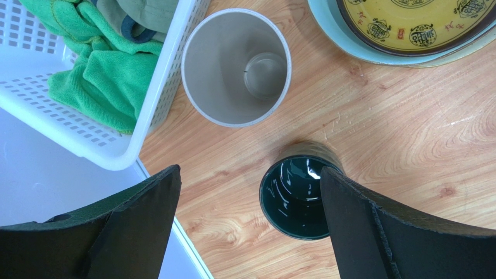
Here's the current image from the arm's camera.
[INFO] the green plate at x=337, y=35 sideways correction: 83 millimetres right
[INFO] the yellow-patterned plate at x=419, y=23 L/R of the gripper: right
[INFO] fingertip plane to the mug at x=297, y=197: 70 millimetres
[INFO] depth of the yellow-patterned plate at x=419, y=23: 238 millimetres
[INFO] camera-to-green plate at x=337, y=35 distance: 245 millimetres
[INFO] the tumbler at x=236, y=66 lateral displacement relative to the gripper: 18 millimetres left
